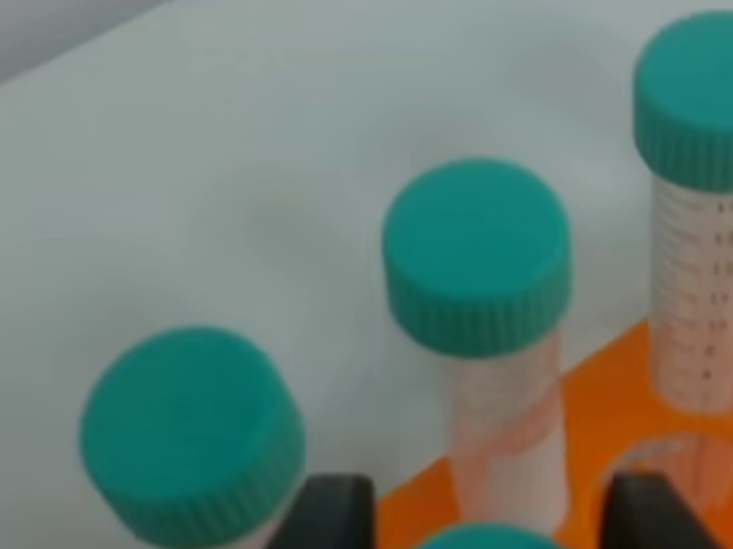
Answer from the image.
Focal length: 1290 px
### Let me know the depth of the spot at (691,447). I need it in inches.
About 7.9 in

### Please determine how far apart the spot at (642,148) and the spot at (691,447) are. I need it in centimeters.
About 6.5 cm

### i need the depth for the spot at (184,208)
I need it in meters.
About 0.304 m

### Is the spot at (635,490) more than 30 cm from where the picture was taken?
No

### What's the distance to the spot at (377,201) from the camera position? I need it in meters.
About 0.298 m

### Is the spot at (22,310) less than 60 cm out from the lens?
Yes

